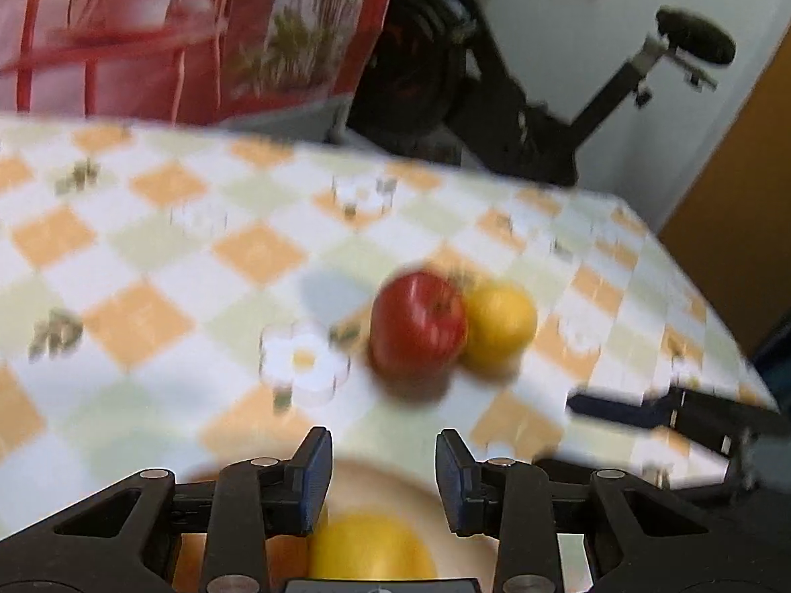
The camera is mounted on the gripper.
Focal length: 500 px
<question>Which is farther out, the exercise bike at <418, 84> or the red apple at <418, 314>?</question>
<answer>the exercise bike</answer>
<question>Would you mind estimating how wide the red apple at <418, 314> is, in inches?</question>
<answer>roughly 2.1 inches</answer>
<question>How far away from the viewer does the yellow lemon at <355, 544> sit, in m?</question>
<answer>roughly 0.177 metres</answer>
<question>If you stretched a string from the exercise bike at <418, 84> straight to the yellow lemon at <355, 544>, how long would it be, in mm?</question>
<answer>roughly 1320 millimetres</answer>
